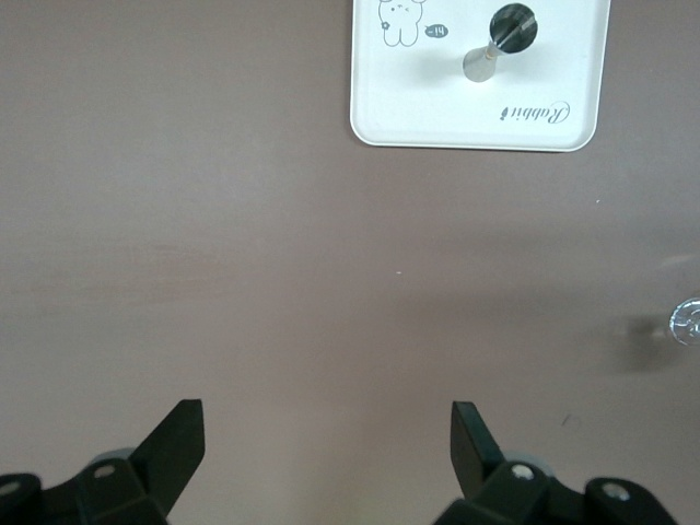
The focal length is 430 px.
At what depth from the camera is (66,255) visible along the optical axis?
0.571 m

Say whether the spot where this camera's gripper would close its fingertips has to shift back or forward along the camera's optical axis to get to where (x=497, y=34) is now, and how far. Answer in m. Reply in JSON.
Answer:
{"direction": "forward", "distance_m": 0.252}

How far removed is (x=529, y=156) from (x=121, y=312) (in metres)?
0.586

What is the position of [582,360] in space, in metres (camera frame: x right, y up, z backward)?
(0.319, -0.130, -0.586)

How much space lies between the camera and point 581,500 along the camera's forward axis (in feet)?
0.328

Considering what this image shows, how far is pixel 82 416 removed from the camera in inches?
23.97

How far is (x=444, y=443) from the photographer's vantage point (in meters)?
0.609

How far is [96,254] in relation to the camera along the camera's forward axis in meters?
0.570

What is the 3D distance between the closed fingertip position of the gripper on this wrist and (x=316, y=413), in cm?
46.5

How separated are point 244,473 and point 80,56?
60.4cm

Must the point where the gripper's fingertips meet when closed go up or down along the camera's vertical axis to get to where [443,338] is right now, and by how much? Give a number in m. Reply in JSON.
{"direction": "down", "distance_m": 0.036}

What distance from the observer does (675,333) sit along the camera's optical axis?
0.578 metres

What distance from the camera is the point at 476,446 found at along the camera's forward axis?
0.118 metres

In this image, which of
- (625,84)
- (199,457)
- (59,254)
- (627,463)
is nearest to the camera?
(199,457)

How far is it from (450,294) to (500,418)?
0.197m

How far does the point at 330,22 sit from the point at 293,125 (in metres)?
0.132

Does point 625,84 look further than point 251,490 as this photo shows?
No

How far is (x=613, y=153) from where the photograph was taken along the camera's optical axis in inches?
21.30

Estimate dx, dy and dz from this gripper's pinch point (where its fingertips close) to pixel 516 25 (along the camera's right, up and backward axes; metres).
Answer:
(0.170, 0.299, -0.247)

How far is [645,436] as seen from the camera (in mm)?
604

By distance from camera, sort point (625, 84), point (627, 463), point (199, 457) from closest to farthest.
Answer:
point (199, 457)
point (625, 84)
point (627, 463)

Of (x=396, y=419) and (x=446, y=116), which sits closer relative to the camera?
(x=446, y=116)

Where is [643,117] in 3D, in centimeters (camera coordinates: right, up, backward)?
(36.9, 19.0, -53.4)

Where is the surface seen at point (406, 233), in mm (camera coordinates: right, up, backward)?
(70, 45, -561)

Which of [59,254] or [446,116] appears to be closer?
[446,116]

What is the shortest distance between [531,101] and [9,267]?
2.383ft

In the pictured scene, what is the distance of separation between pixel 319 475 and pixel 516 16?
62.3 centimetres
